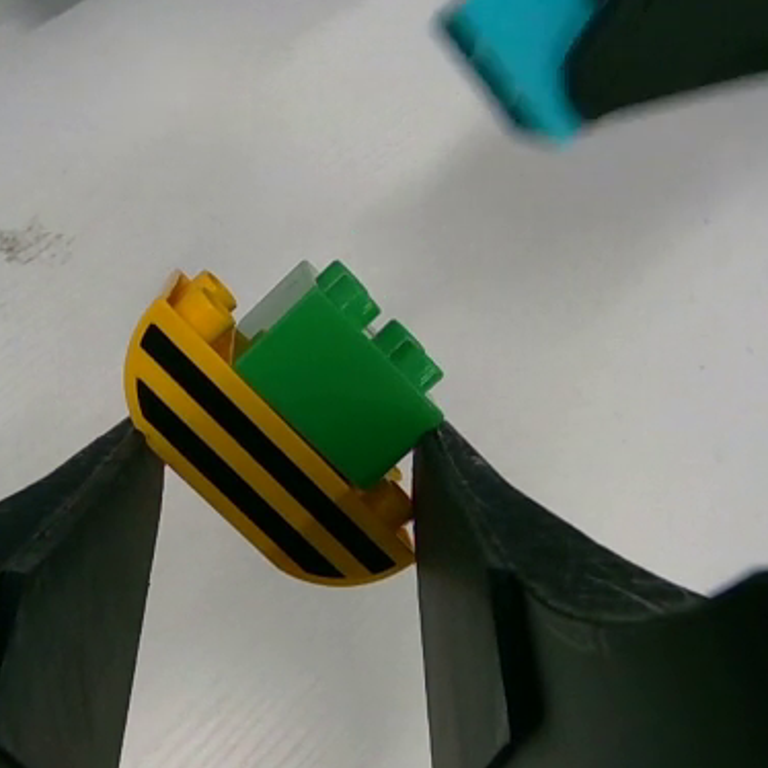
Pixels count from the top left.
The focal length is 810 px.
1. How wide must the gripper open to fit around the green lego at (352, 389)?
0.024 m.
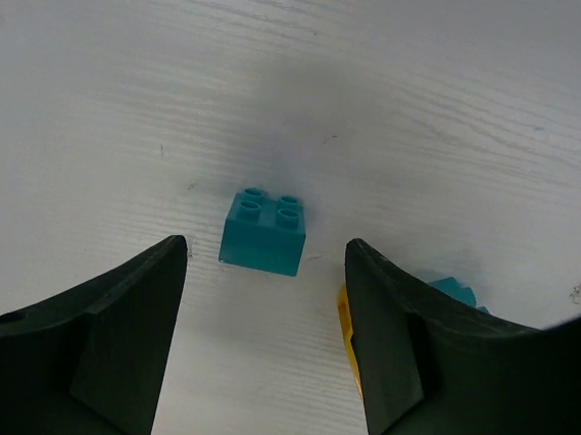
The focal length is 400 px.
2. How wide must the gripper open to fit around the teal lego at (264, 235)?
0.031 m.
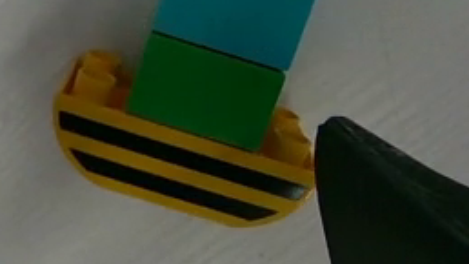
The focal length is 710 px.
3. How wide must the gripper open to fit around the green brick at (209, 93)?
0.019 m.
